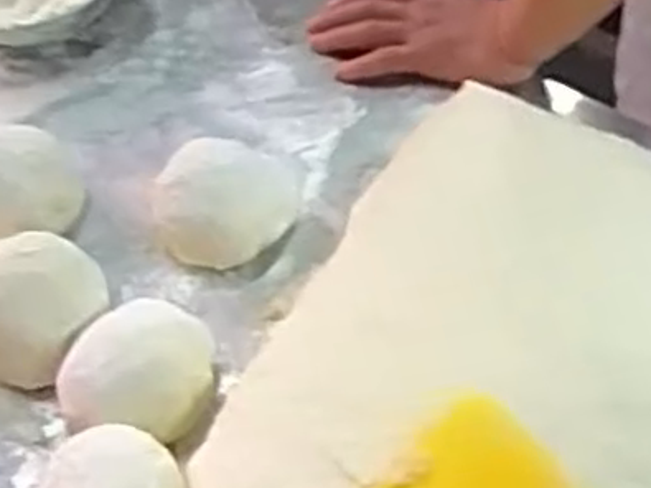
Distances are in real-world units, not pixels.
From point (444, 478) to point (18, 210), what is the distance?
13.43 inches

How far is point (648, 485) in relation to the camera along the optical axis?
0.582m

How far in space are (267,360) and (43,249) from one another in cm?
15.8

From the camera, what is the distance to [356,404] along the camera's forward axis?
2.063ft

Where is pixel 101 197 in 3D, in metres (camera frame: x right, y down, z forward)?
(-0.165, -0.035, 0.803)

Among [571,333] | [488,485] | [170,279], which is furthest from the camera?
[170,279]

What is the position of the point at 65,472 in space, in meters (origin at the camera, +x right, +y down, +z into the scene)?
(-0.142, 0.124, 0.594)

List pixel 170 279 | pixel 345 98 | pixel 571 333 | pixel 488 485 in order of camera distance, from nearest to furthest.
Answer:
pixel 488 485, pixel 571 333, pixel 170 279, pixel 345 98

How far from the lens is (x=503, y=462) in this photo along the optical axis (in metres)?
0.569

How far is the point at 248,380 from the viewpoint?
66.9cm

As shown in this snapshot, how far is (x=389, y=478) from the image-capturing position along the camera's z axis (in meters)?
0.575

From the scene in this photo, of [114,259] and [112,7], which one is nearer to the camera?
[114,259]

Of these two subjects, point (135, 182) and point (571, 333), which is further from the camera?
point (135, 182)

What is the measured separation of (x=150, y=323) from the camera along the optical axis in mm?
662

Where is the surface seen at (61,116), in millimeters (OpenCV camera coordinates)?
(-206, -100, 850)

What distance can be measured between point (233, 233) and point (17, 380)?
172 mm

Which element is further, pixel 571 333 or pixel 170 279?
pixel 170 279

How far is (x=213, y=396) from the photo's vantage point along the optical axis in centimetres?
67.6

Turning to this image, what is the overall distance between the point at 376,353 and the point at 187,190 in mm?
185

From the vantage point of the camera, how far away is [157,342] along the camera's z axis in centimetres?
65.1

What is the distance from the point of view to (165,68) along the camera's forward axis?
877mm

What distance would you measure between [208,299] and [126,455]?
6.65 inches

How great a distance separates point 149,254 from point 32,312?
108 mm
